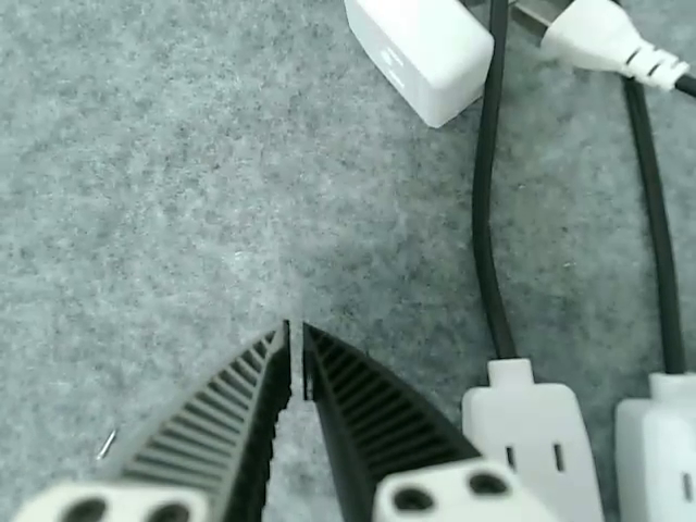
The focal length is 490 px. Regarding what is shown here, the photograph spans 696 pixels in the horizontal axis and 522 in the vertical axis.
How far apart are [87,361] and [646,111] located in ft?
0.632

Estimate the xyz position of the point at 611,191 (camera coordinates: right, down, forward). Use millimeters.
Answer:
(81, -21, 149)

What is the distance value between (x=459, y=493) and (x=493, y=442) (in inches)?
2.35

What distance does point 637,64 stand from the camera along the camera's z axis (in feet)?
0.457

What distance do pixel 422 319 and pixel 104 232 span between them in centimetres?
10.9

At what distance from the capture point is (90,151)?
0.171 meters

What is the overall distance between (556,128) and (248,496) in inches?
5.34

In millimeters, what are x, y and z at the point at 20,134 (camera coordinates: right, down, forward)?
(-116, -45, 175)

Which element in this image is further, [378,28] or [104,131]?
[104,131]

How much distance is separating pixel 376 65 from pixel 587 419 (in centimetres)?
12.7

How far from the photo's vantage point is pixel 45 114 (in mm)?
175

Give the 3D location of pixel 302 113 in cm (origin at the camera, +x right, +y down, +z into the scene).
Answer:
(-1.4, -5.0, 16.5)

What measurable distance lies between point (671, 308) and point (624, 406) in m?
0.032

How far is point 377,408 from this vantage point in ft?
0.309

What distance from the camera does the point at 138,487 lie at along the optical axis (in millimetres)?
72

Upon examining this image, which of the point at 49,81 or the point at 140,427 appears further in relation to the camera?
the point at 49,81

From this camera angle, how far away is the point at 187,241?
16.2 centimetres

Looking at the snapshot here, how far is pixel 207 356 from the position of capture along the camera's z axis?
15.6cm

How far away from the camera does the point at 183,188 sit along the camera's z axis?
16.5cm

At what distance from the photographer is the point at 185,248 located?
162mm

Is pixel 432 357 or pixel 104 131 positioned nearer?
pixel 432 357
